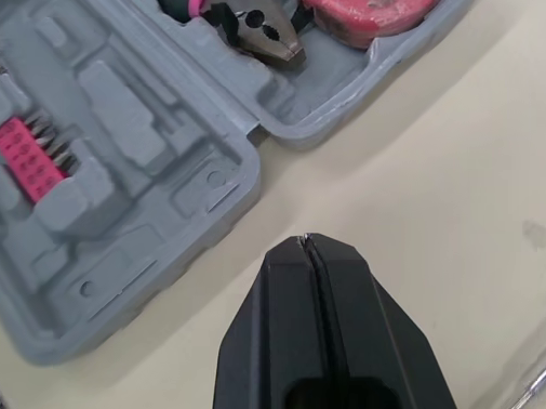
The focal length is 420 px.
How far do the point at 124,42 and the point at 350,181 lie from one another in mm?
124

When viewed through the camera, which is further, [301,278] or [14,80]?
[14,80]

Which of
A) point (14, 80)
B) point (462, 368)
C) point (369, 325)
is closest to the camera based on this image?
point (369, 325)

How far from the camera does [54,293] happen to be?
17.6 centimetres

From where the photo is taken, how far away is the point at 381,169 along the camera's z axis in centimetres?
17.9

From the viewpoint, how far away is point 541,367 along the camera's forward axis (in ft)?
0.488

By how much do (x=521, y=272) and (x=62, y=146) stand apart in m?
0.198

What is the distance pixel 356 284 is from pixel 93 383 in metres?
0.145

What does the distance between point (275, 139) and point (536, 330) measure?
0.120 metres

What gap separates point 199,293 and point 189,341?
19 millimetres

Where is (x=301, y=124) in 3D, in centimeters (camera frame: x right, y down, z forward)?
(1.1, -3.1, 16.9)

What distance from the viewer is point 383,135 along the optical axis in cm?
18.3

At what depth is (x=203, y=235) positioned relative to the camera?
163mm

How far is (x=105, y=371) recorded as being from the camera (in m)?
0.171

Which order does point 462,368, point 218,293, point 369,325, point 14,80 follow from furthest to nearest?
point 14,80
point 218,293
point 462,368
point 369,325

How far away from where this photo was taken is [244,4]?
19.2 centimetres

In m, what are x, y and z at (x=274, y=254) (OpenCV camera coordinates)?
(0.000, 0.010, 0.081)

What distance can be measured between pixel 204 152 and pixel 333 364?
134 millimetres

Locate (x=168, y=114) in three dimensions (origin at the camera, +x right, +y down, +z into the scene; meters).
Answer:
(-0.046, -0.040, 0.188)

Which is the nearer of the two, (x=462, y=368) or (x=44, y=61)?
(x=462, y=368)

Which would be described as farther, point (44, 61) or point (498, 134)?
point (44, 61)

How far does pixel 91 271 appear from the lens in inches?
6.91

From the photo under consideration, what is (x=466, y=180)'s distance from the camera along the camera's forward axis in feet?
0.564
